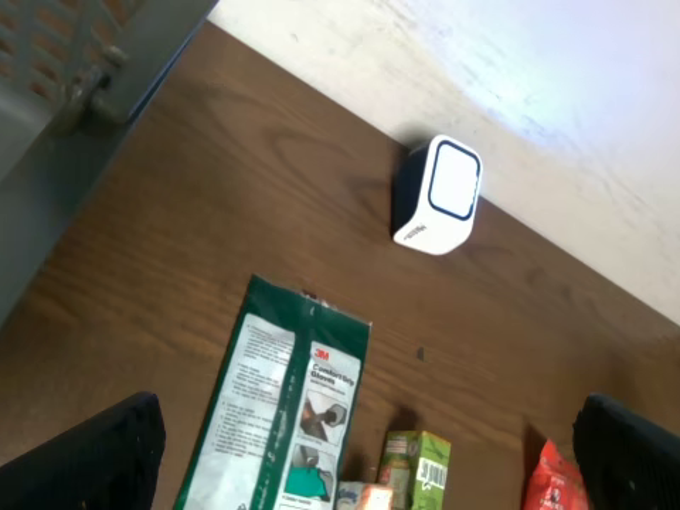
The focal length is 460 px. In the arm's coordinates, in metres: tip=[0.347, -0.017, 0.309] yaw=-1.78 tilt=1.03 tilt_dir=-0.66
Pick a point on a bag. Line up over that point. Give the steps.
Bag: at (275, 429)
Spot straight below the gripper: (102, 448)
Offset right in the image ≈ 0.127 m
Offset up in the image ≈ 0.019 m
Image right, in the arm's axes = (cos(yaw), sin(yaw)) = (cos(-1.78), sin(-1.78)) = (-0.208, -0.978)
Image up, in the arm's axes = (-sin(yaw), cos(yaw)) = (0.978, -0.208)
Move = offset right · image right + offset up · image up = 0.127 · (-0.208, -0.978) + 0.019 · (0.978, -0.208) = (-0.008, -0.128) m
New position = tip + move = (0.347, -0.017) + (-0.008, -0.128) = (0.339, -0.145) m
Length of the move = √((-0.008)² + (-0.128)²) = 0.128 m
Already lined up (within 0.02 m)? 0.128 ≥ 0.02, so no
